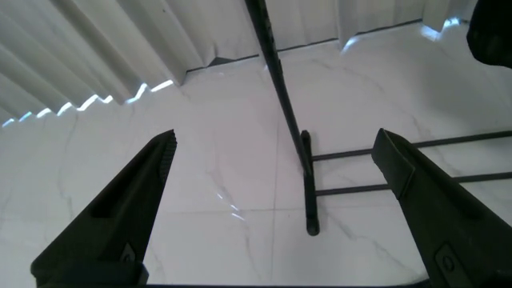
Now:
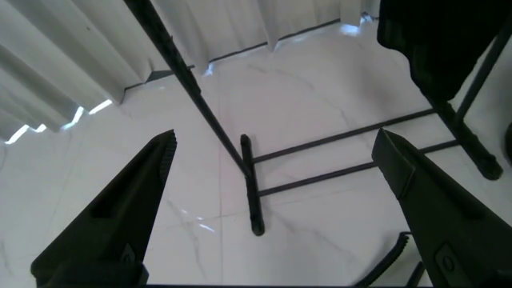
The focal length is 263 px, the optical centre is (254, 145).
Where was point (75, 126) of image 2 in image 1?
[138, 101]
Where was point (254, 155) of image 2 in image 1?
[314, 153]
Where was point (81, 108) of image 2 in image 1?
[144, 85]
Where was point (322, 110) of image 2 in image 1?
[392, 115]
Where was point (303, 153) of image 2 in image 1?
[367, 158]
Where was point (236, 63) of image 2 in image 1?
[300, 57]
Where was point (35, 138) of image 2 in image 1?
[102, 108]
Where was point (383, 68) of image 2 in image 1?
[467, 78]
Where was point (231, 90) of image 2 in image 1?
[293, 84]
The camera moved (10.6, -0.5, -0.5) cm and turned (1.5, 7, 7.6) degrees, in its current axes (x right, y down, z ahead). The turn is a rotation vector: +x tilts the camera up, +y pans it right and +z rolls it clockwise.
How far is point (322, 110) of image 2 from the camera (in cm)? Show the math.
In image 1: (392, 115)
Lens distortion: small
With the camera's turn undone = (392, 115) rotated by (-1.5, -7, -7.6) degrees = (349, 108)
Disparity in x = 349 - 322 = 27 px
Pixels from centre = 349 - 254 = 95 px
Depth = (focal length * move right - pixels from centre * move ahead) / disparity = (263 * 10.6 - 95 * (-0.5)) / 27 = (2787.8 - (-47.5)) / 27 = 2835.3 / 27 = 105.0 cm
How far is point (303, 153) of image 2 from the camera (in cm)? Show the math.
In image 1: (367, 158)
Lens distortion: small
With the camera's turn undone = (367, 158) rotated by (-1.5, -7, -7.6) degrees = (332, 152)
Disparity in x = 332 - 303 = 29 px
Pixels from centre = 332 - 254 = 78 px
Depth = (focal length * move right - pixels from centre * move ahead) / disparity = (263 * 10.6 - 78 * (-0.5)) / 29 = (2787.8 - (-39)) / 29 = 2826.8 / 29 = 97.5 cm
